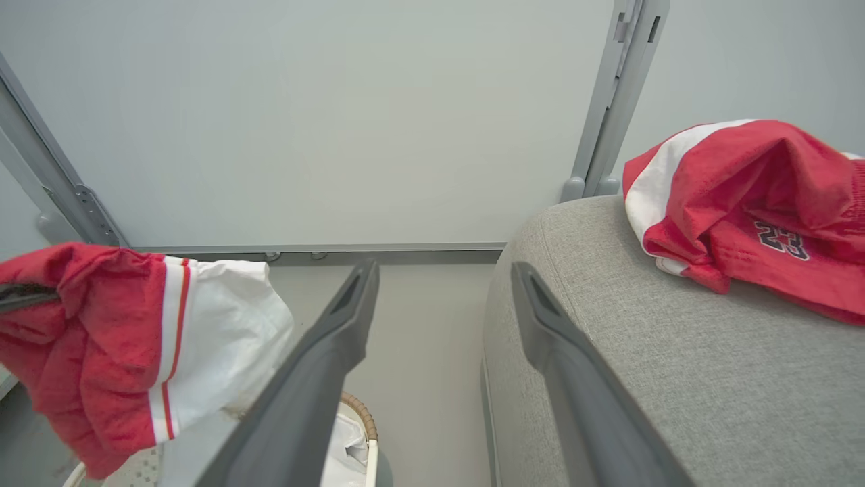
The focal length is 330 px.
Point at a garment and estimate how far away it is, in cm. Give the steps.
Location: (791, 203)
Edge pixels: (737, 278), (774, 120)
Apparent span = sqrt((774 - 737)**2 + (278 - 120)**2) = 162 px
Real span ~ 10.3 cm
Distance = focal length * real span / apparent span = 330 * 10.3 / 162 = 21.0 cm
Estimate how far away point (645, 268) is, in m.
0.269
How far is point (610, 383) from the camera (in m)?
0.066
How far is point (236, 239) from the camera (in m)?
0.727
